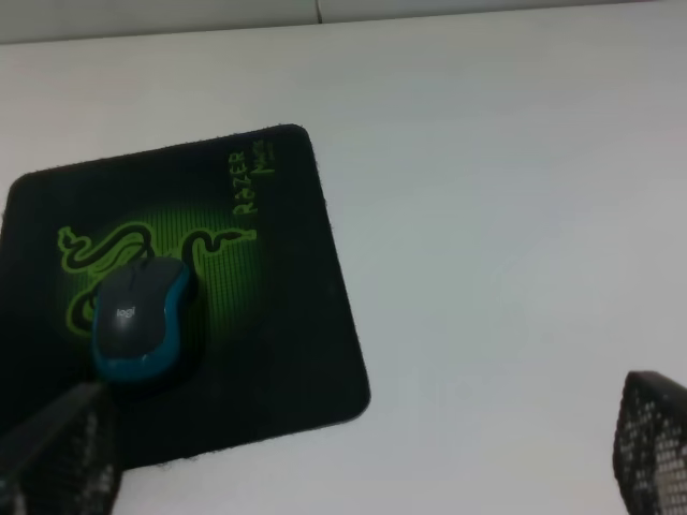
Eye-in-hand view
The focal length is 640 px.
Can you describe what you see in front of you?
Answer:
I see a white tabletop with a black and green mouse pad on the left holding a dark computer mouse with blue sides, and my dark textured gripper fingers show at the lower edges.
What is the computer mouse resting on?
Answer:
The computer mouse is on a black mouse pad.
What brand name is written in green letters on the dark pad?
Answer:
Razer
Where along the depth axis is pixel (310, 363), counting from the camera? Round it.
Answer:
16 inches
